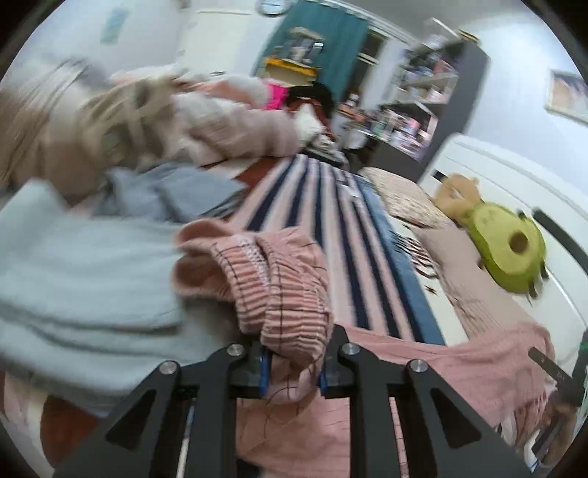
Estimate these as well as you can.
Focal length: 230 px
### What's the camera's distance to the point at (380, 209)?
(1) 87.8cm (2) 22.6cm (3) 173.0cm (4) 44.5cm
(1)

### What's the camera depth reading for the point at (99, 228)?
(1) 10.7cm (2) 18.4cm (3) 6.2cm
(2)

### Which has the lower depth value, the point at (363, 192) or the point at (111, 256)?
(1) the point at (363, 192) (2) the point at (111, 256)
(2)

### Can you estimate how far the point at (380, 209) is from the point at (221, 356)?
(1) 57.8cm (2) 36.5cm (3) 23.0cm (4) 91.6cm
(4)

